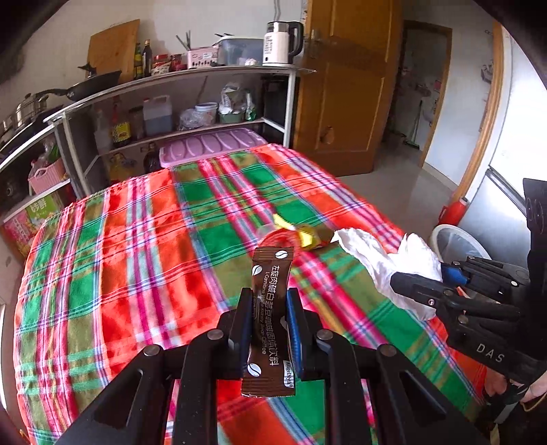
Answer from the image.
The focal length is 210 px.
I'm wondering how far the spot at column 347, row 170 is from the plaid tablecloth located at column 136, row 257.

153.8 centimeters.

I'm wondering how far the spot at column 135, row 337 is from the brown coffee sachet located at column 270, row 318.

13.4 centimeters.

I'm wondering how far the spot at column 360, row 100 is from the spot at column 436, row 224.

102.8 centimeters.

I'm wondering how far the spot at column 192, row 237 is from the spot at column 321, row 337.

20.1 centimeters.

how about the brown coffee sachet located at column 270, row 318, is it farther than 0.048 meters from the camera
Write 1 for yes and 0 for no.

1

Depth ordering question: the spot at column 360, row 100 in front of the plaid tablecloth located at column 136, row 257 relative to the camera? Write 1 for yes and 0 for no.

0

